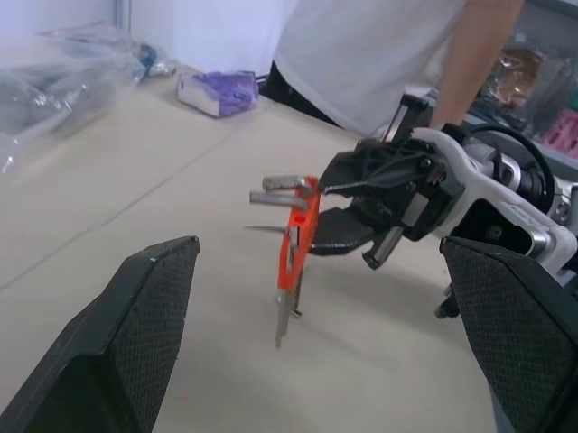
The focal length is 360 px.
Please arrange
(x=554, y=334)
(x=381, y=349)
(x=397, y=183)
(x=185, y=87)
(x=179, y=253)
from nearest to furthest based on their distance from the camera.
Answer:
(x=554, y=334)
(x=179, y=253)
(x=397, y=183)
(x=381, y=349)
(x=185, y=87)

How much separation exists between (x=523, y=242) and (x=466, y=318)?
102 millimetres

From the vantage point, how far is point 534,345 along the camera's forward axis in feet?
0.21

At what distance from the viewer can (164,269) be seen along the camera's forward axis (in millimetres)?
79

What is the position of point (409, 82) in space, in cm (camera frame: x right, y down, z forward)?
(25.1, -29.0, 74.1)

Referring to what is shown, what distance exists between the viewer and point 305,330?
0.999ft

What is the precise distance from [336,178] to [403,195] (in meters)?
0.06

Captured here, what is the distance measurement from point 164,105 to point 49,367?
0.59 m

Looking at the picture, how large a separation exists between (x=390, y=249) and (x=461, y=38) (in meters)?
0.61

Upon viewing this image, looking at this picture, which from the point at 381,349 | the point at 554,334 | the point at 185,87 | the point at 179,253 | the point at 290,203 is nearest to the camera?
the point at 554,334

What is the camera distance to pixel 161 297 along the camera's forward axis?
76 mm

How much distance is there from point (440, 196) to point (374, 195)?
4.0 centimetres

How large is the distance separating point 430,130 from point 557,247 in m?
0.09

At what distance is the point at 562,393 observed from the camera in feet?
0.20

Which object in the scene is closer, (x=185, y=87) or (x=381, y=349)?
(x=381, y=349)

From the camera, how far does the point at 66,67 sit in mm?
449

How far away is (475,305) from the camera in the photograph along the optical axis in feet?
0.28

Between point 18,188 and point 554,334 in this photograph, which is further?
point 18,188

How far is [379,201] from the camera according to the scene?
0.662 ft

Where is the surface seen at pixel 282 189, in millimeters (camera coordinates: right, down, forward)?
(-3, -12, 143)

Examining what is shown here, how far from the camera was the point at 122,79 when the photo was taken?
52.5cm

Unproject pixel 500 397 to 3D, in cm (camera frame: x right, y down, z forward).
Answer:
(4.4, 3.7, 7.4)

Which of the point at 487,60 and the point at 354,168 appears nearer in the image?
the point at 354,168
